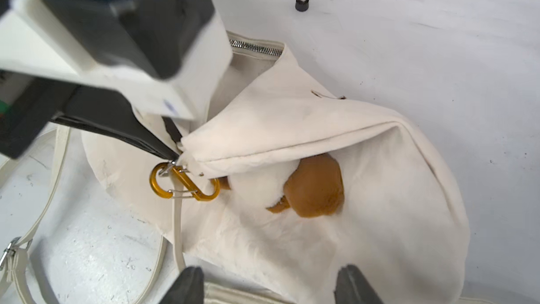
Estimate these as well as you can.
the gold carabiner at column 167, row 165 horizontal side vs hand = left
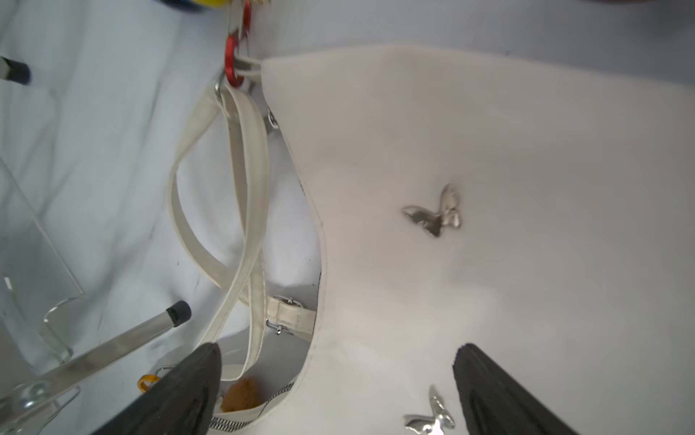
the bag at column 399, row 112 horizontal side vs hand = right
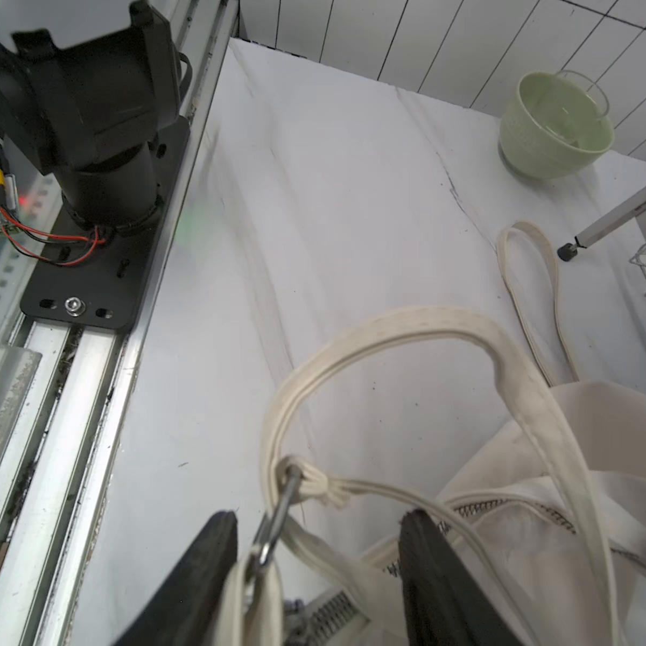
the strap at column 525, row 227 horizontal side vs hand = right
